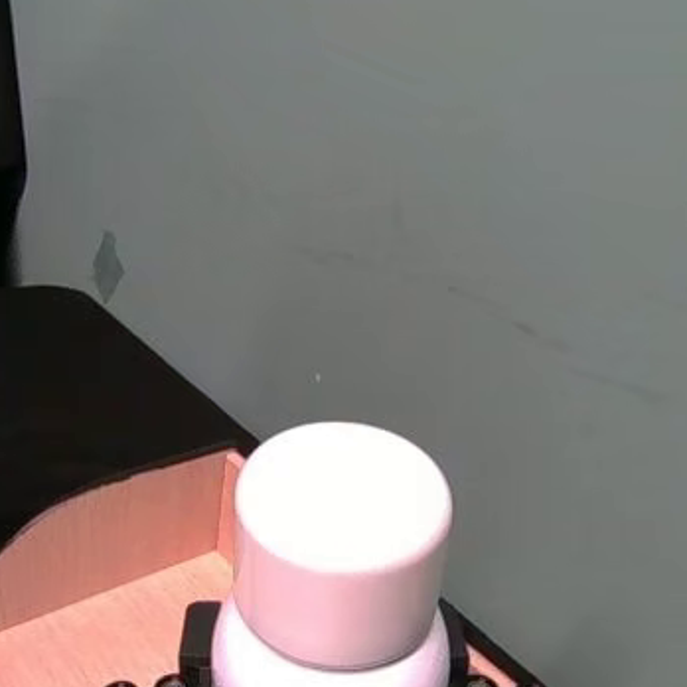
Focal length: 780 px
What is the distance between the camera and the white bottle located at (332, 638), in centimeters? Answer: 11.6 centimeters
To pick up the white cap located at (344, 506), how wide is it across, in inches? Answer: 1.2 inches
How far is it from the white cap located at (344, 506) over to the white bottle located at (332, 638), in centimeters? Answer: 2.0 centimeters
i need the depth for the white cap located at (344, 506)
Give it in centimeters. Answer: 11.9 centimeters
